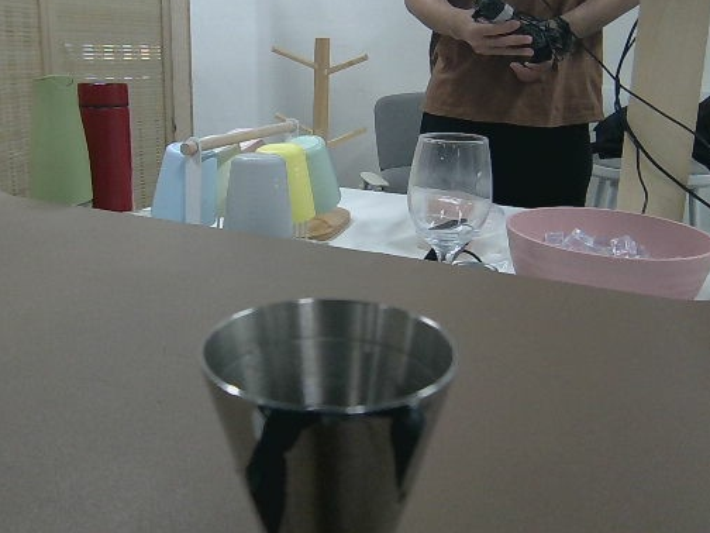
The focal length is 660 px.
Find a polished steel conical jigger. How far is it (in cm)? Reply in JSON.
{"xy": [328, 387], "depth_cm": 14.3}
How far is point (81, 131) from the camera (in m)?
0.787
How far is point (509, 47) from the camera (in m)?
1.247
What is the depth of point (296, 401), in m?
0.141
